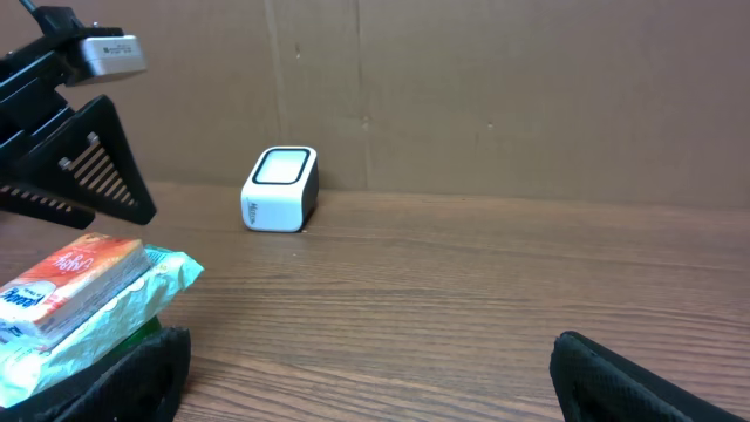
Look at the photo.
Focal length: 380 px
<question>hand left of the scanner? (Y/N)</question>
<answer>N</answer>
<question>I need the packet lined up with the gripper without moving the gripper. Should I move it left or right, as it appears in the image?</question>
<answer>right</answer>
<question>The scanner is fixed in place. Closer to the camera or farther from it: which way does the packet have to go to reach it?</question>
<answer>farther</answer>
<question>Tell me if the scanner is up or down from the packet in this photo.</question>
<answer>up</answer>
